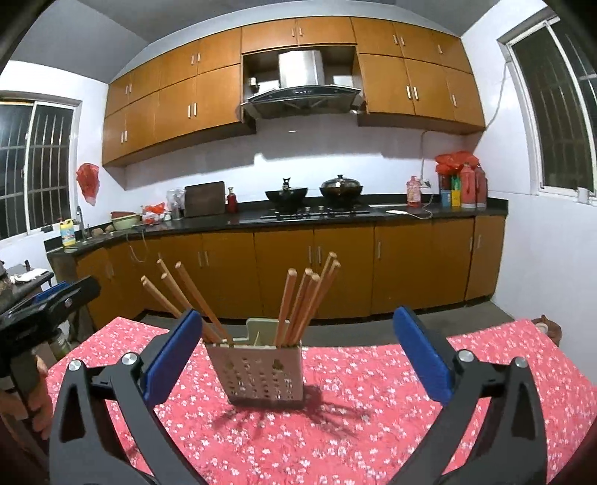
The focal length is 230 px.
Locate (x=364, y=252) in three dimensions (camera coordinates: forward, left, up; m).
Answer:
(1.414, -0.420, -0.061)

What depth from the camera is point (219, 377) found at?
0.955 feet

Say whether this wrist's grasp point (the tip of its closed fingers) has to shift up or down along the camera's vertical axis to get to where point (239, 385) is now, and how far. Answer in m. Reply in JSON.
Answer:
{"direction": "down", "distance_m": 0.180}

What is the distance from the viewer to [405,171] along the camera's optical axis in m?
1.799

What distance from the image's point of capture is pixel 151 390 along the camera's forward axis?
0.055m

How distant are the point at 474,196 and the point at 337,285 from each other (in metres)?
1.329

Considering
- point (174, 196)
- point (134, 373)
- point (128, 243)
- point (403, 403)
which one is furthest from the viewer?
point (174, 196)

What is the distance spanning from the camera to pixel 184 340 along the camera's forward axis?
0.296 feet

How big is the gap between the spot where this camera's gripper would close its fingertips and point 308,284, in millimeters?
70

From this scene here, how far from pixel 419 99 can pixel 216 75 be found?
158.5 cm

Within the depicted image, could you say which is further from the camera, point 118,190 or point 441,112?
point 118,190

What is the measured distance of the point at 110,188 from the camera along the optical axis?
1.815 m

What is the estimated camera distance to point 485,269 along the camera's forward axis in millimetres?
1355

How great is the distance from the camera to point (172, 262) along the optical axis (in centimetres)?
153.8

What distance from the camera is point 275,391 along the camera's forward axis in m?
0.292

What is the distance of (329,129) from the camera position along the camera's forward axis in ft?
5.865

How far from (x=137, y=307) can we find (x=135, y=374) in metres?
2.081

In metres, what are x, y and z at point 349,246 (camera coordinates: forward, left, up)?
(1.413, -0.322, -0.027)

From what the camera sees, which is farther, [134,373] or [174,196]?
[174,196]

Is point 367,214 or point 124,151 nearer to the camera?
point 367,214

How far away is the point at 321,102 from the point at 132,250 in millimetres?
1906

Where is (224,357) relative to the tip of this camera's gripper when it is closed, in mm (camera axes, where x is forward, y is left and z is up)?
(144, 101, -120)

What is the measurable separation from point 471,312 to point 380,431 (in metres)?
1.727

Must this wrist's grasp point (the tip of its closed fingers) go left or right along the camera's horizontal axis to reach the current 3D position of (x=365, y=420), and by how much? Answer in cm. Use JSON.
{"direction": "right", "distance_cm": 10.1}

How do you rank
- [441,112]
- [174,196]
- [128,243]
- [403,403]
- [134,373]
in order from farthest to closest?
[174,196], [128,243], [441,112], [403,403], [134,373]

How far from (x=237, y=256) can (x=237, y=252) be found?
0.085 ft

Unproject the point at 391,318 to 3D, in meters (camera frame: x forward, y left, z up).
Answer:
(1.545, -0.693, -0.567)
